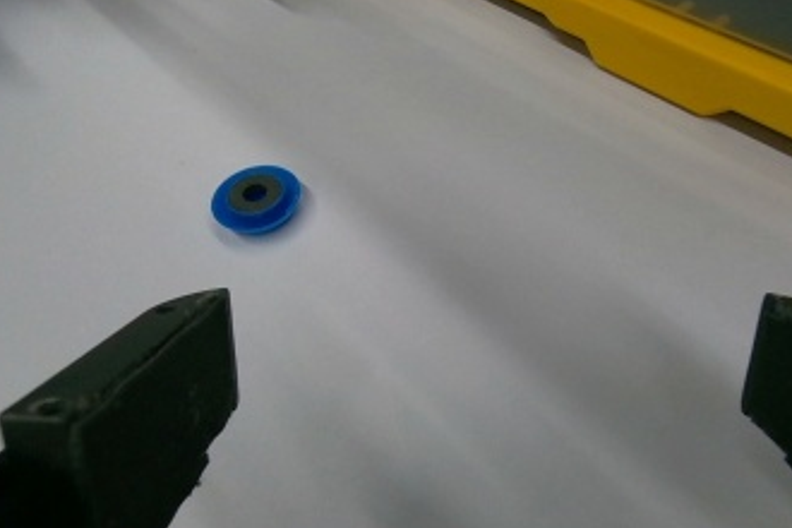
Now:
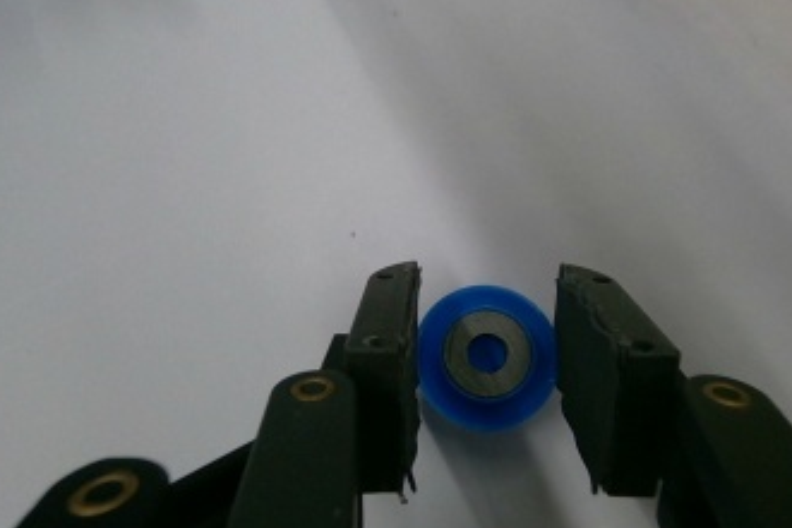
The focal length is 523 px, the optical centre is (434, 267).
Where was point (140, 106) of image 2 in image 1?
[23, 136]
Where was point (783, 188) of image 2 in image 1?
[451, 83]
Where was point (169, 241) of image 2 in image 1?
[54, 199]
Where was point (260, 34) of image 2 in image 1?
[107, 82]
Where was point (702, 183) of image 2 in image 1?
[403, 92]
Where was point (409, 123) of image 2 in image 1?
[216, 104]
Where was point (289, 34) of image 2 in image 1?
[128, 78]
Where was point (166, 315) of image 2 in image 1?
[58, 237]
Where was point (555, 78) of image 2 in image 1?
[307, 63]
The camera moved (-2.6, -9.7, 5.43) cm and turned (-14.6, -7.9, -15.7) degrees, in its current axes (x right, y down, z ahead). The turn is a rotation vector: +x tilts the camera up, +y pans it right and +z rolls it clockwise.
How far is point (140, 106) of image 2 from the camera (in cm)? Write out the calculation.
In image 1: (23, 136)
Lens distortion: small
Corrected for the turn = (23, 136) rotated by (14.6, 7.9, 15.7) degrees = (155, -103)
Shift in y = -103 - 106 = -209 px
Pixels from centre = -103 - 267 = -370 px
Depth = (focal length · move down - pixels from centre · move ahead) / shift = (523 · (-9.7) - (-370) · 5.43) / (-209) = (-5073.1 - (-2009.1)) / (-209) = -3064 / (-209) = 14.7 cm
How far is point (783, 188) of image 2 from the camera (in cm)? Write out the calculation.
In image 1: (451, 83)
Lens distortion: small
Corrected for the turn = (451, 83) rotated by (14.6, 7.9, 15.7) degrees = (609, -66)
Shift in y = -66 - 188 = -254 px
Pixels from centre = -66 - 267 = -333 px
Depth = (focal length · move down - pixels from centre · move ahead) / shift = (523 · (-9.7) - (-333) · 5.43) / (-254) = (-5073.1 - (-1808.19)) / (-254) = -3264.91 / (-254) = 12.9 cm
